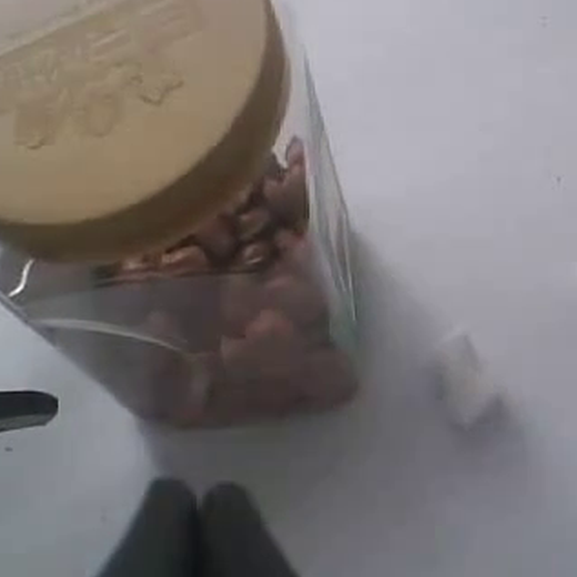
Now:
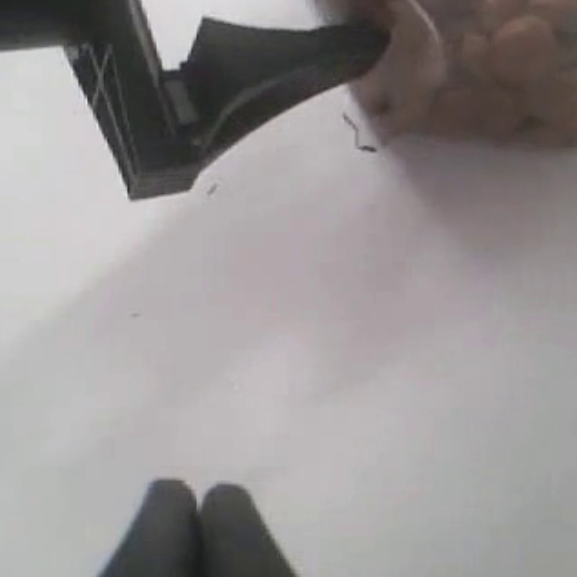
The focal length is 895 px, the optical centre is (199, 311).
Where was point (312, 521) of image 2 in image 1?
out of view
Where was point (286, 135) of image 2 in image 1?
hidden
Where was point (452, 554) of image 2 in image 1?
out of view
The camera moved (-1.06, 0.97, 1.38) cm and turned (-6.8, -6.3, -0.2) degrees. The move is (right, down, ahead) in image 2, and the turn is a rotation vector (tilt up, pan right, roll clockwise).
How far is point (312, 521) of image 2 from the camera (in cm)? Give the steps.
Same point in image 1: out of view, so can't triangulate
Depth by eye ≈ 30.4 cm
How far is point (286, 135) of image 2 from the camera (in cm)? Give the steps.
Same point in image 1: hidden, so can't triangulate
Depth by eye ≈ 35.5 cm
